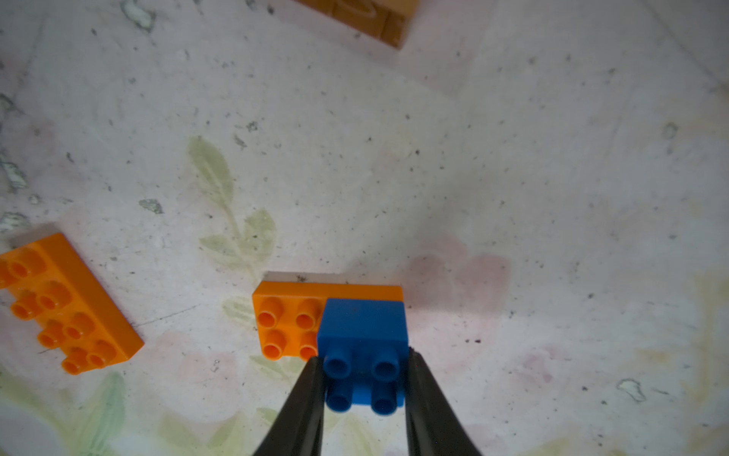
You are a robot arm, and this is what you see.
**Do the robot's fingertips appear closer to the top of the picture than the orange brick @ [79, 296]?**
No

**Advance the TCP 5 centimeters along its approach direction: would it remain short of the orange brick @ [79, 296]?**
No

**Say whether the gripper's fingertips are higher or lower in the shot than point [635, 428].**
Higher

